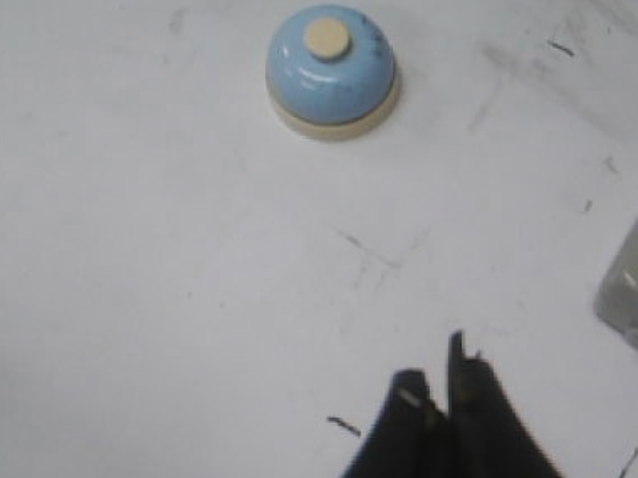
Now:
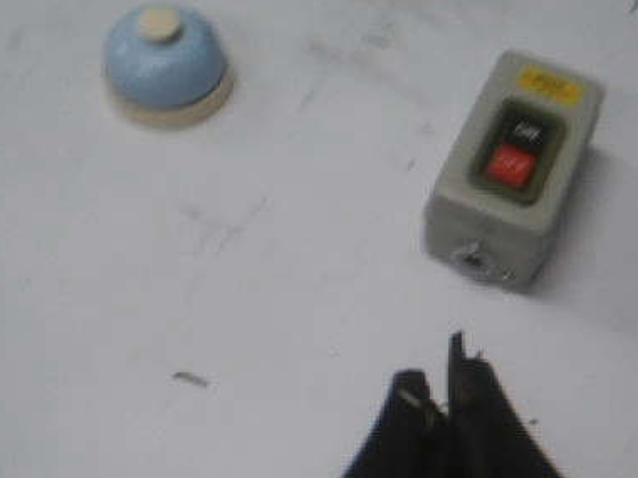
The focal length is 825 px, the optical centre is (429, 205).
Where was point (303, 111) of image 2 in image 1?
[472, 132]
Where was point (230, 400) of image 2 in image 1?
hidden
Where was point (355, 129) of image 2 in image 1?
[527, 159]
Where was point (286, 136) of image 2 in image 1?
[452, 162]
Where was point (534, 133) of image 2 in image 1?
out of view
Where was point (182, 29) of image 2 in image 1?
[350, 46]
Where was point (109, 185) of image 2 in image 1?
[266, 205]
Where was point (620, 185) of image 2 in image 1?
out of view
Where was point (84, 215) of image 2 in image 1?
[240, 238]
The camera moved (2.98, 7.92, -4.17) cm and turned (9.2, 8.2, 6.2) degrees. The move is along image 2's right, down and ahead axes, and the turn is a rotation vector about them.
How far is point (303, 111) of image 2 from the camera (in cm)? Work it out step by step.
Match in image 1: (472, 132)
Lens distortion: small
Without the rotation = (472, 132) rotated by (-9.2, -8.2, -6.2) degrees = (353, 267)
Shift in y = 267 - 111 = 156 px
Pixels from centre = 267 - 205 = 62 px
Depth = (focal length · move down - pixels from centre · move ahead) / shift = (825 · 7.92 - 62 · (-4.17)) / 156 = (6534 - (-258.54)) / 156 = 6792.54 / 156 = 43.5 cm
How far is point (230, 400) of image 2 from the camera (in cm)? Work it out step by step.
Match in image 1: hidden, so can't triangulate
Depth ≈ 34.5 cm
